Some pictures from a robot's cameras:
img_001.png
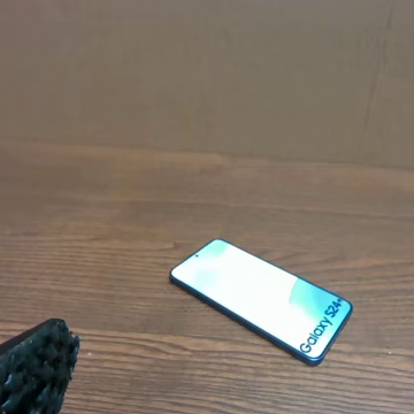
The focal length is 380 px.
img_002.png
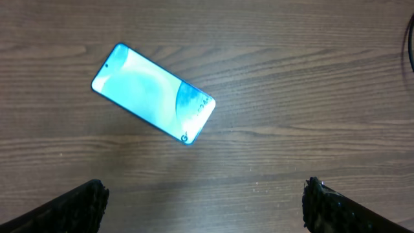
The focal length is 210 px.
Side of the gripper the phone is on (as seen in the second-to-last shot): right
